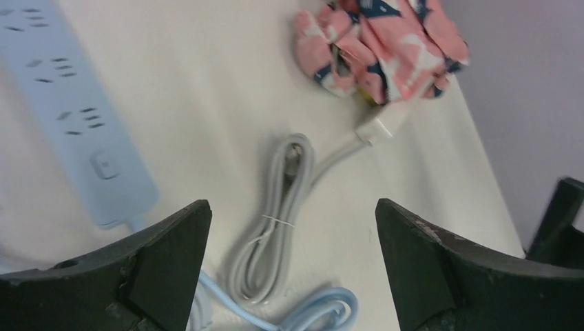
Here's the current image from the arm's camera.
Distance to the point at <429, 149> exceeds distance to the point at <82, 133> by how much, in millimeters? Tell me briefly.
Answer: Looks like 285 mm.
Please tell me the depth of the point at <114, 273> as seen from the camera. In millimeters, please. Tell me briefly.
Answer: The camera is 70 mm from the point at <114, 273>.
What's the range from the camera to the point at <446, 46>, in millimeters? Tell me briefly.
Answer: The point at <446, 46> sits about 357 mm away.
